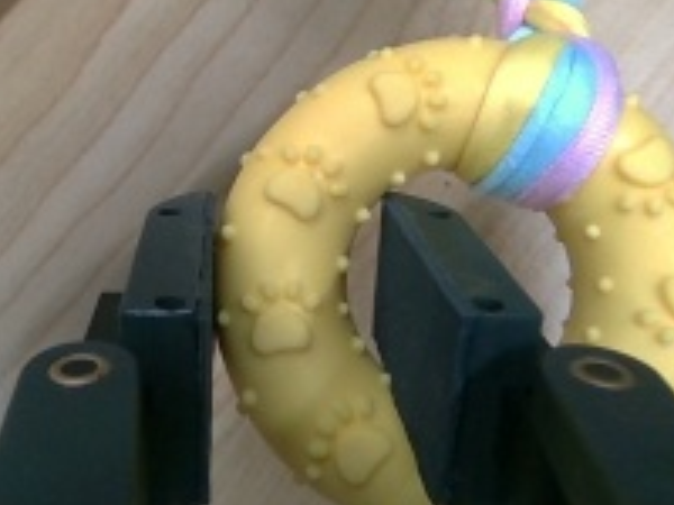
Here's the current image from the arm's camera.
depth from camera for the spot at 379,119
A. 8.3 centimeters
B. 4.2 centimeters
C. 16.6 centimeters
A. 8.3 centimeters

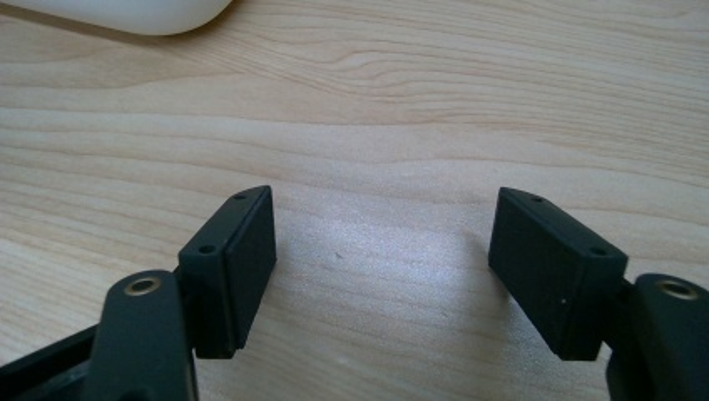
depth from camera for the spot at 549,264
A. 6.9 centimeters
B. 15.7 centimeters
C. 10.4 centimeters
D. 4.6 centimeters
A. 6.9 centimeters

